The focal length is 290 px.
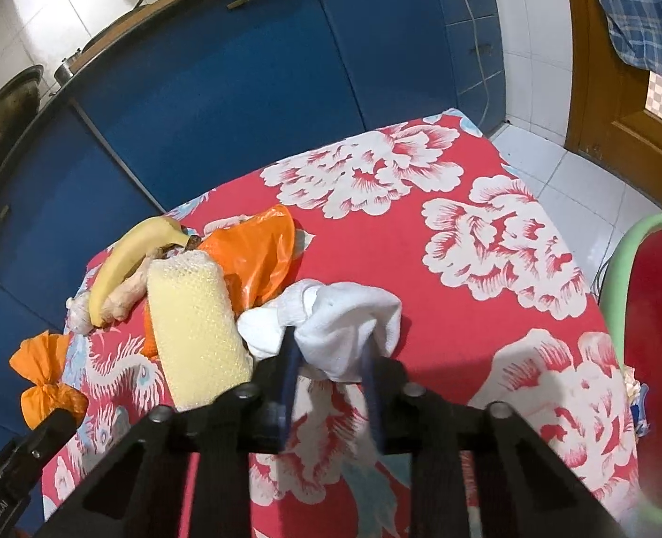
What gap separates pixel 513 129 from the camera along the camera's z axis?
95.9 centimetres

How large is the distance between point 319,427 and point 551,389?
0.373ft

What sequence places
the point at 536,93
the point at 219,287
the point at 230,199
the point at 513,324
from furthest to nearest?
the point at 536,93 → the point at 230,199 → the point at 219,287 → the point at 513,324

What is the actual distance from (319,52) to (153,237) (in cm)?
46.6

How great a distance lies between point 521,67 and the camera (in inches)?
28.27

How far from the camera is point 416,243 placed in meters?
0.168

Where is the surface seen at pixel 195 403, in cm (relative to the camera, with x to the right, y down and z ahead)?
(-7.3, 7.3, 13.1)

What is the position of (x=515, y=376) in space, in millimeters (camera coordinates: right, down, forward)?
(86, 50, 107)

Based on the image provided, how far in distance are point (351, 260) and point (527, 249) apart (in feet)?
0.355

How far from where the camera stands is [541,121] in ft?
2.728

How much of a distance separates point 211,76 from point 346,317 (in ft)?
1.574

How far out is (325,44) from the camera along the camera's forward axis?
0.441 metres

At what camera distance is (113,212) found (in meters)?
0.403

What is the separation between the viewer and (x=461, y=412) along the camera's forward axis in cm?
7.2

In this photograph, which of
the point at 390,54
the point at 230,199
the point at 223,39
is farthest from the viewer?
the point at 390,54

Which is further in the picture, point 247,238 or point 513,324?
point 247,238

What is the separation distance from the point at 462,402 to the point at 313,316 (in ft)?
0.261

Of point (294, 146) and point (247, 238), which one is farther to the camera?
point (294, 146)

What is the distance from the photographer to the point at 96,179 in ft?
1.156

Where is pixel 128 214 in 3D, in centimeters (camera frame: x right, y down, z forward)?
(-36.8, -9.6, 42.5)

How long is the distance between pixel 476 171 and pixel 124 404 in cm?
33.0

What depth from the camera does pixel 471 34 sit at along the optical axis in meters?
0.598

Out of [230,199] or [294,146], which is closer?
[230,199]
